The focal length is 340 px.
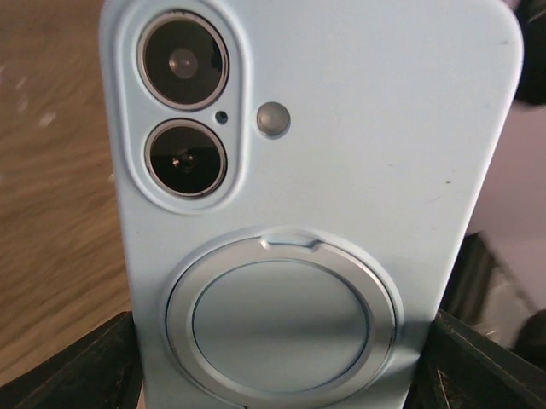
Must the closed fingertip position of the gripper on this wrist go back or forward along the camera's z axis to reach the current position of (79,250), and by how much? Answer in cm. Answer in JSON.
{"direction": "forward", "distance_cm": 14.2}

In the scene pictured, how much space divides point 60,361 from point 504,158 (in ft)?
2.15

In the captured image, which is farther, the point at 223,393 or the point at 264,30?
the point at 223,393

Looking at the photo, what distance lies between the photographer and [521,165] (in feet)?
1.78

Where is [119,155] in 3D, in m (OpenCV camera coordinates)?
(-0.029, -0.010, 0.063)

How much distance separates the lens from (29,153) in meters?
0.24

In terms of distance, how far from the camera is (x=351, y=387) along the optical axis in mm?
79

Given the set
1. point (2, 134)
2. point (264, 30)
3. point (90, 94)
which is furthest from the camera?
point (90, 94)

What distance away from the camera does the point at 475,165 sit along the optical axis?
0.06m

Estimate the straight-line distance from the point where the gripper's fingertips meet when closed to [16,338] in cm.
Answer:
19.3

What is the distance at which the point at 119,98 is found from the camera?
59 mm

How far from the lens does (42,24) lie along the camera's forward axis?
0.30 m

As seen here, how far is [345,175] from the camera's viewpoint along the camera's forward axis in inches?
2.51

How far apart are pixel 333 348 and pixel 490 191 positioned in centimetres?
62.7

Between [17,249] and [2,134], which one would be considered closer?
[17,249]

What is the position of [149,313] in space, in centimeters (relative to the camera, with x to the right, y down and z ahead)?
(-2.9, 2.4, 7.5)

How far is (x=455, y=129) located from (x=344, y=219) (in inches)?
1.03

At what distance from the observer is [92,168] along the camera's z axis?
26.7 centimetres

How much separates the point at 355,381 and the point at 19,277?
0.23 meters

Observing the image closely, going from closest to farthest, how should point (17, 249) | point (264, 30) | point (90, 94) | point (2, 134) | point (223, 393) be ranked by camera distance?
point (264, 30) → point (223, 393) → point (17, 249) → point (2, 134) → point (90, 94)

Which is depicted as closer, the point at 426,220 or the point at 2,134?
the point at 426,220

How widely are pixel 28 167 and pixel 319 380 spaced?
26.0cm

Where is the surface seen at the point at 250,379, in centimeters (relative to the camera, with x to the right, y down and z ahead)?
(-0.6, 4.2, 8.0)

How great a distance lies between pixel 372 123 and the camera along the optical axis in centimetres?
6.0

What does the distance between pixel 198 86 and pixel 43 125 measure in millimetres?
266

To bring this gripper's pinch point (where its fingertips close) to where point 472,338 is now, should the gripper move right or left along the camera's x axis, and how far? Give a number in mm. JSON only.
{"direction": "right", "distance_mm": 40}

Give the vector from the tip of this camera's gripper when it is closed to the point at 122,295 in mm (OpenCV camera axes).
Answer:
(-112, 29, 146)
